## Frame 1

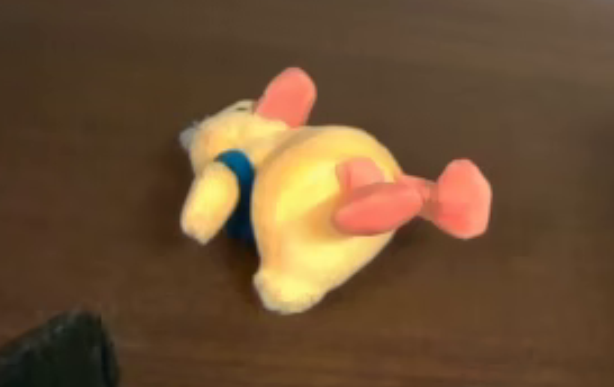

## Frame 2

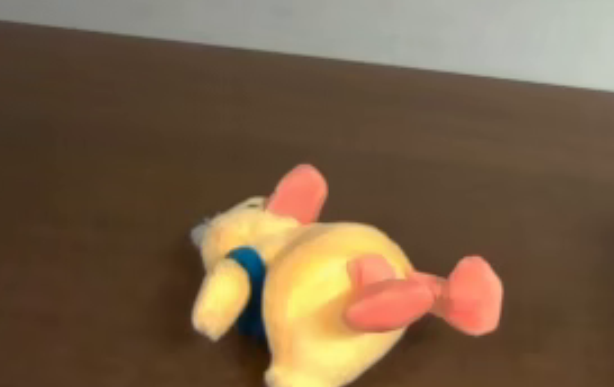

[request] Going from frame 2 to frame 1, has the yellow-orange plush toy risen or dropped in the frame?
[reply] risen
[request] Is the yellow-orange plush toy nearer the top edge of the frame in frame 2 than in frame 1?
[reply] no
